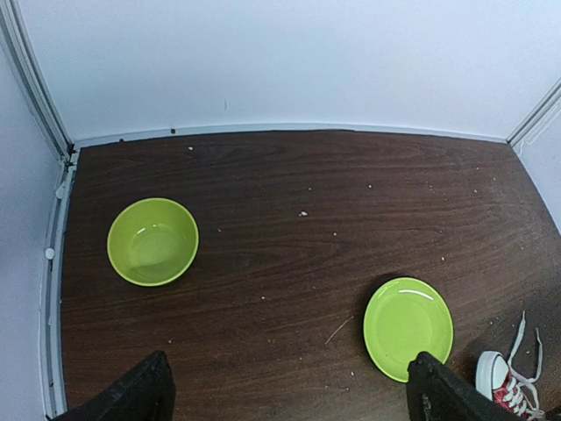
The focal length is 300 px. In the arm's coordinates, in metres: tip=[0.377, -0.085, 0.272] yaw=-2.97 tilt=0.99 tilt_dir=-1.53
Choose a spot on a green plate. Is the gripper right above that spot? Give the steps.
Green plate: pixel (408, 320)
Spot straight below the gripper: (248, 379)
Error right in the image ≈ 0.220 m
Error up in the image ≈ 0.077 m
Image right, in the arm's axes = (cos(yaw), sin(yaw)) = (cos(-2.97), sin(-2.97)) = (-0.985, -0.171)
Image up, in the arm's axes = (-sin(yaw), cos(yaw)) = (0.171, -0.985)
Move = error right * image right + error up * image up = 0.220 * (-0.985, -0.171) + 0.077 * (0.171, -0.985) = (-0.204, -0.113) m
Target = tip + move = (0.377, -0.085) + (-0.204, -0.113) = (0.173, -0.198) m
Length of the move = sqrt((-0.204)^2 + (-0.113)^2) = 0.233 m
Lined up (within 0.02 m)? 0.233 >= 0.02, so no
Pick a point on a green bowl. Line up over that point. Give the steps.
Green bowl: pixel (152, 239)
Spot straight below the gripper: (248, 379)
Error right in the image ≈ -0.137 m
Error up in the image ≈ 0.163 m
Image right, in the arm's axes = (cos(yaw), sin(yaw)) = (cos(-2.97), sin(-2.97)) = (-0.985, -0.171)
Image up, in the arm's axes = (-sin(yaw), cos(yaw)) = (0.171, -0.985)
Move = error right * image right + error up * image up = -0.137 * (-0.985, -0.171) + 0.163 * (0.171, -0.985) = (0.163, -0.137) m
Target = tip + move = (0.377, -0.085) + (0.163, -0.137) = (0.540, -0.222) m
Length of the move = sqrt(0.163^2 + (-0.137)^2) = 0.213 m
Lined up already (within 0.02 m)? 0.213 >= 0.02, so no
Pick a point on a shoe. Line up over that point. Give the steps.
Shoe: pixel (500, 383)
Spot straight below the gripper: (248, 379)
Error right in the image ≈ 0.361 m
Error up in the image ≈ -0.043 m
Image right, in the arm's axes = (cos(yaw), sin(yaw)) = (cos(-2.97), sin(-2.97)) = (-0.985, -0.171)
Image up, in the arm's axes = (-sin(yaw), cos(yaw)) = (0.171, -0.985)
Move = error right * image right + error up * image up = 0.361 * (-0.985, -0.171) + (-0.043) * (0.171, -0.985) = (-0.363, -0.019) m
Target = tip + move = (0.377, -0.085) + (-0.363, -0.019) = (0.014, -0.104) m
Length of the move = sqrt((-0.363)^2 + (-0.019)^2) = 0.363 m
Lined up already (within 0.02 m)? 0.363 >= 0.02, so no
